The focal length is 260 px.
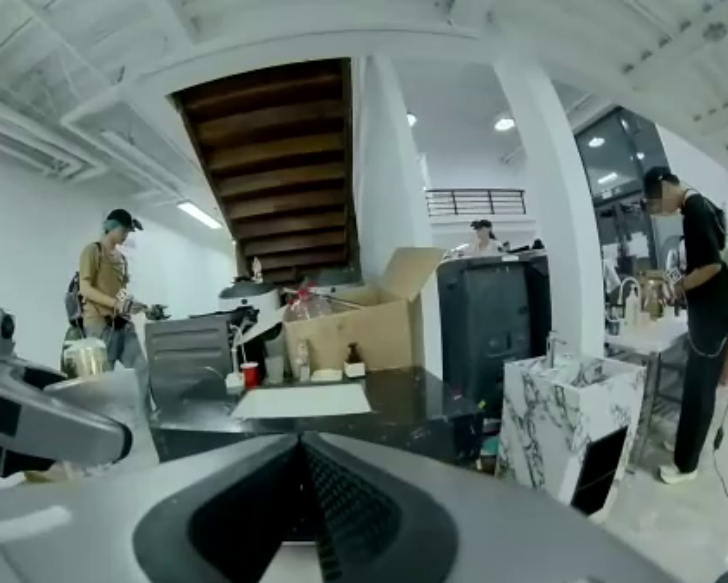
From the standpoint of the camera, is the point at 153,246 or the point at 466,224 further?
the point at 466,224

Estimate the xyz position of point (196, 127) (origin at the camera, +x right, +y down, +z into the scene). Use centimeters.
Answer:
(-124.5, -133.9, 159.6)

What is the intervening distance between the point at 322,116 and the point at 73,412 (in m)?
2.201

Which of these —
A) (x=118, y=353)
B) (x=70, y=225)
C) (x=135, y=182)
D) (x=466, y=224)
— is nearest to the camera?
(x=118, y=353)

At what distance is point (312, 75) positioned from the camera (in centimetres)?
154.0

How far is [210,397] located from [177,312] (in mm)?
3149

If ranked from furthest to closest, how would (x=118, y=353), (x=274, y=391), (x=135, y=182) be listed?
(x=135, y=182) → (x=118, y=353) → (x=274, y=391)

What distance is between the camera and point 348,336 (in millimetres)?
1077

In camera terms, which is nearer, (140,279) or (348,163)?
(348,163)

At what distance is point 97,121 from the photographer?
1.114 meters

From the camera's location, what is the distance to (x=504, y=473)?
1.121 meters

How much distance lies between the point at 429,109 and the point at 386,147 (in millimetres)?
4694

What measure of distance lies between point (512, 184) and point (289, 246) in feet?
22.563

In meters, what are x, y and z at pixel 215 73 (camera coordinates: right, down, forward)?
(-0.835, -1.392, 1.187)

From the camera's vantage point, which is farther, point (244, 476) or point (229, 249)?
point (229, 249)

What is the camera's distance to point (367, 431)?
614 millimetres

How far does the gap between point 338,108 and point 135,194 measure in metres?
2.528

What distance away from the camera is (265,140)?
1.903 m

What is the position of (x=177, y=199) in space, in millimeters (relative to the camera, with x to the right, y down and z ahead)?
(-2235, -1184, 2597)

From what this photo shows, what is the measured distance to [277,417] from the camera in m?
0.674

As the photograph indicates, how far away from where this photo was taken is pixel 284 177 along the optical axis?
7.055 feet

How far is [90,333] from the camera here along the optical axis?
3.570ft

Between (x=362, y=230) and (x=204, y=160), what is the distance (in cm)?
167.6
